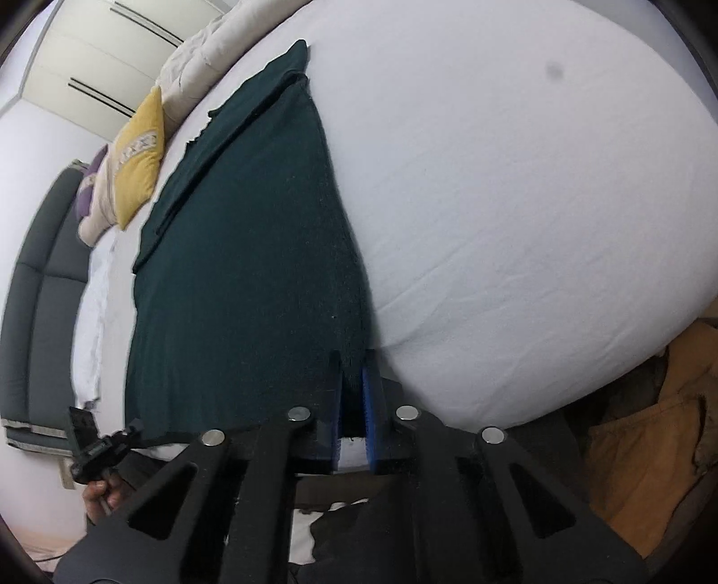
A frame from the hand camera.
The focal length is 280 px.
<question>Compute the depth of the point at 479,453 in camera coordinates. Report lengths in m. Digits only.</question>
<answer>0.062</answer>
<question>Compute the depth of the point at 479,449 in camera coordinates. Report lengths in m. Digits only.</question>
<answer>0.063</answer>
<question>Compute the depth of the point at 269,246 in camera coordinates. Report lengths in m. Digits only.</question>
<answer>0.186</answer>
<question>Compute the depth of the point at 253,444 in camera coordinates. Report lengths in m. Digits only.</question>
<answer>0.065</answer>
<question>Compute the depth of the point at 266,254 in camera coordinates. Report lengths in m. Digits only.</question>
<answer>0.184</answer>
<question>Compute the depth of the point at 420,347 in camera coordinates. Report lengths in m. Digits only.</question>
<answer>0.119</answer>
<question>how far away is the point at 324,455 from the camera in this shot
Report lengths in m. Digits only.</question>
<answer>0.068</answer>
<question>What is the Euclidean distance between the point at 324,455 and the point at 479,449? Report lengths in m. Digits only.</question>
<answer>0.044</answer>
